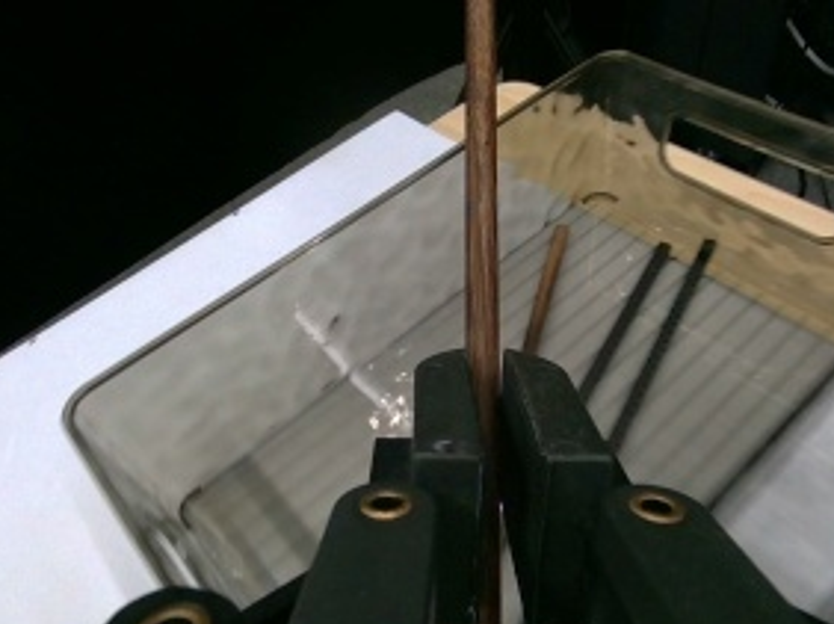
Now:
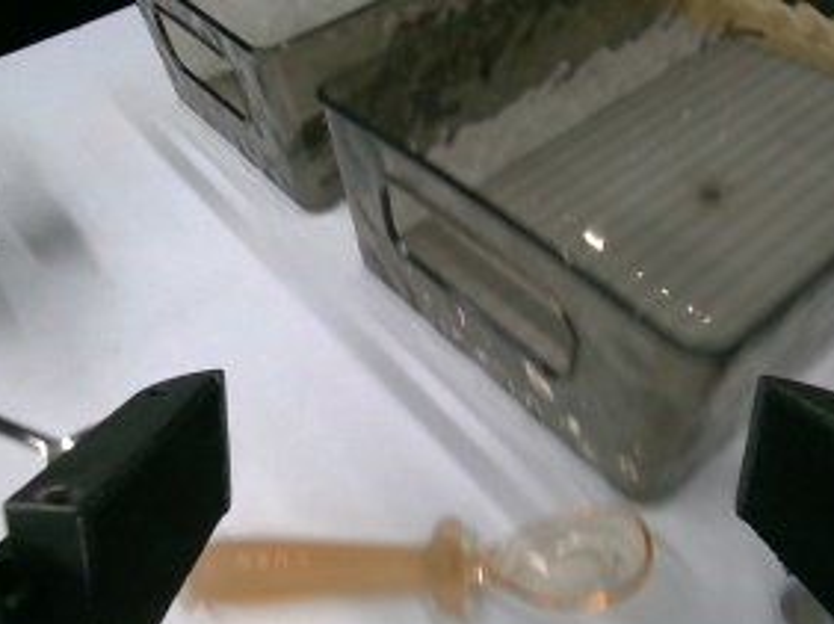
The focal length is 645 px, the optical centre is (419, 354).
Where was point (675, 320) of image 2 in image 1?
out of view
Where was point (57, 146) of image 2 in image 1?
[2, 615]
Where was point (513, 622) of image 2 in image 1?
out of view
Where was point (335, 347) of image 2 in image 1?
out of view
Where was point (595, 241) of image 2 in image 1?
out of view
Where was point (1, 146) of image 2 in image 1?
out of view
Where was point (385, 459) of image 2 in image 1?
out of view
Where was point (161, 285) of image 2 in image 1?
out of view
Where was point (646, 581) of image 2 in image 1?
out of view
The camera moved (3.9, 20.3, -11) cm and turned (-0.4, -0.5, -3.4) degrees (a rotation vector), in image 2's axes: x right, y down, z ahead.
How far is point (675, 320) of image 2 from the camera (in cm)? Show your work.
Match in image 1: out of view, so can't triangulate
Estimated depth: about 23.0 cm
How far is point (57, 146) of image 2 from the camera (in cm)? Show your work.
Match in image 1: (2, 615)
Lens distortion: small
With the camera's turn undone = (2, 615) rotated by (0.4, 0.5, 3.4) degrees = (-3, 584)
Parallax in y = 584 - 146 = 438 px
Pixels from centre = 584 - 354 = 230 px
Depth = (focal length * move down - pixels from centre * move ahead) / parallax = (645 * 20.3 - 230 * (-11)) / 438 = (13093.5 - (-2530)) / 438 = 15623.5 / 438 = 35.7 cm
